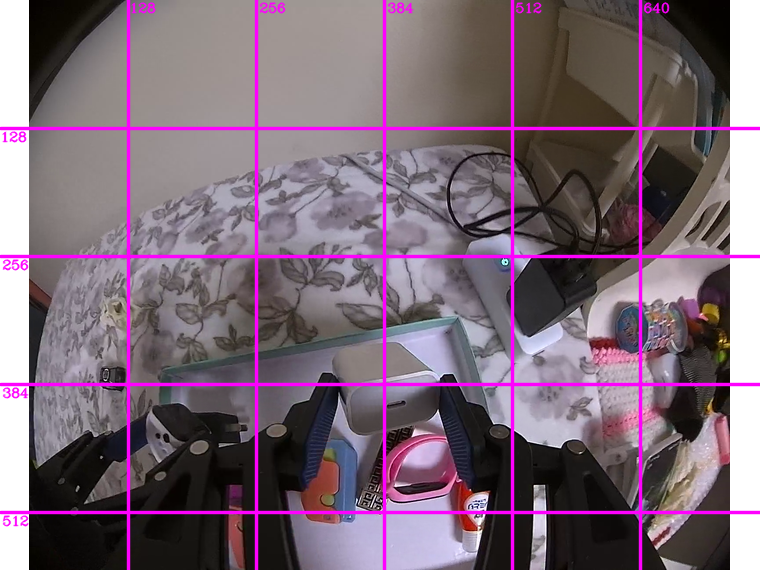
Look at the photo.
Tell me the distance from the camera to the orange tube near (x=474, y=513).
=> 14.9 cm
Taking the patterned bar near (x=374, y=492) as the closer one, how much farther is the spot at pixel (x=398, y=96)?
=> 14.2 cm
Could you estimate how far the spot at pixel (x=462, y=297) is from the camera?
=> 24.7 cm
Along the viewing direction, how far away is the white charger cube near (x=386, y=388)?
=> 10.5 cm
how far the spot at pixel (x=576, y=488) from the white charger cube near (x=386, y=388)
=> 7.9 cm
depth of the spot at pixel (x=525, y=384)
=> 20.8 cm
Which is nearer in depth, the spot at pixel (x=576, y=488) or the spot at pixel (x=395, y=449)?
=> the spot at pixel (x=576, y=488)
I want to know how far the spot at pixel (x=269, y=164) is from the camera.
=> 37.0 cm
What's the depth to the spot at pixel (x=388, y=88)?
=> 29.4 cm
